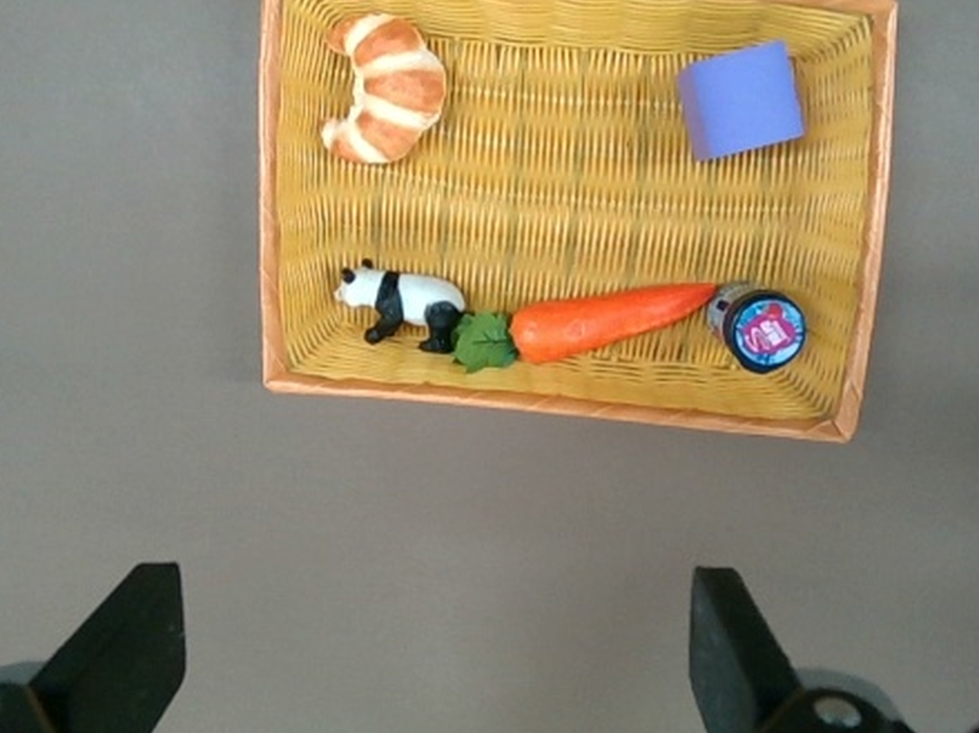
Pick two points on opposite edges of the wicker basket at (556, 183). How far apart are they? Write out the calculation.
Physical span ≈ 39.7 cm
Edges: (261, 174), (882, 218)
Span in pixels = √((882 − 261)² + (218 − 174)²) = 623 px
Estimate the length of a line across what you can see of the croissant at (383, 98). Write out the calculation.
Physical span ≈ 9.8 cm
Edges: (379, 164), (390, 15)
Span in pixels = √((390 − 379)² + (164 − 15)²) = 149 px
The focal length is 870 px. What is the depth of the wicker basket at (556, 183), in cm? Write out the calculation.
Depth = focal length × physical span / span in pixels = 870 × 39.7 / 623 = 55.4 cm
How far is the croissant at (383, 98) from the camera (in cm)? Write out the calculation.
Depth = focal length × physical span / span in pixels = 870 × 9.8 / 149 = 57.2 cm
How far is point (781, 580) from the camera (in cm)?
64.2
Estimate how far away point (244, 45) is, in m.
0.616
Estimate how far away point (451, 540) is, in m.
0.653
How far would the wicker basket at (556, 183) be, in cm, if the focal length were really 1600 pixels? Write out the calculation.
Depth = focal length × physical span / span in pixels = 1600 × 39.7 / 623 = 102.0 cm
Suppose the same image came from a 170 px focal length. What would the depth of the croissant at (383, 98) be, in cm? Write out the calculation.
Depth = focal length × physical span / span in pixels = 170 × 9.8 / 149 = 11.2 cm
